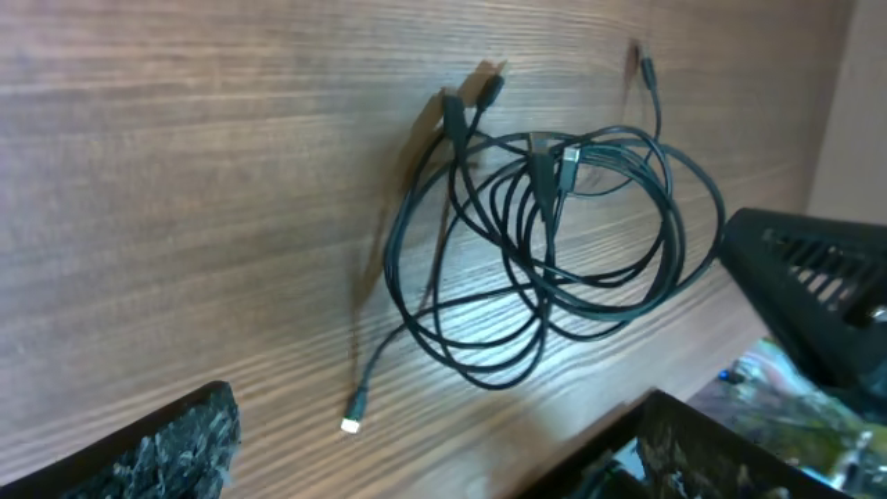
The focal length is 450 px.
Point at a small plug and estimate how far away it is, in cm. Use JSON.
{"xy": [355, 409], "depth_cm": 26.5}
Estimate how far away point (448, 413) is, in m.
0.315
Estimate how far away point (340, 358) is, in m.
0.252
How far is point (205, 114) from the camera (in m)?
0.184
